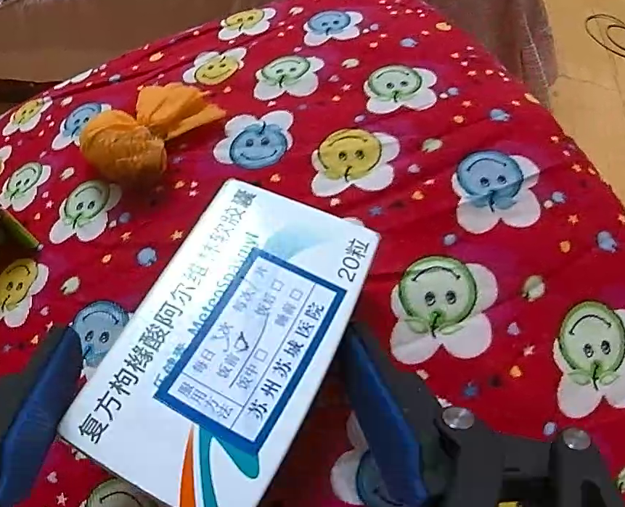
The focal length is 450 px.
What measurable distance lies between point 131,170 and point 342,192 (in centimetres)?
8.8

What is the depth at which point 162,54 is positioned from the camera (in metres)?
0.259

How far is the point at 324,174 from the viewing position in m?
0.181

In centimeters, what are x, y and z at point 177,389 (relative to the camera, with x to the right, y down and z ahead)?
(-2.9, 3.1, 9.5)

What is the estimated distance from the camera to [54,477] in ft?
0.405

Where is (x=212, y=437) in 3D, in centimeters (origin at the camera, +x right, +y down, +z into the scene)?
(-2.0, 4.1, 9.1)

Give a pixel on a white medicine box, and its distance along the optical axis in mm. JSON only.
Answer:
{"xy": [226, 349], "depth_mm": 102}

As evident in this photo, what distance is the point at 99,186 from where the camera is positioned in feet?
0.654

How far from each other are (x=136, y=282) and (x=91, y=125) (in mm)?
83

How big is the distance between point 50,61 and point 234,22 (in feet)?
3.515

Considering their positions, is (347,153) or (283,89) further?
(283,89)

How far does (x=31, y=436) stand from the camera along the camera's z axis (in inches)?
2.86

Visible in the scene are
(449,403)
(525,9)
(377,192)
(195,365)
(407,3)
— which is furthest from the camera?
(525,9)

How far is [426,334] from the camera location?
13.9cm

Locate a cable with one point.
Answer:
(620, 37)

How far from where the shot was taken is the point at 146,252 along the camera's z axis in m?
0.174

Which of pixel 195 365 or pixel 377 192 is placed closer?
pixel 195 365

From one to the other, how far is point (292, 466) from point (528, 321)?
8.6 centimetres

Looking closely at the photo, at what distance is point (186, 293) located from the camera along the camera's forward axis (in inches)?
4.23
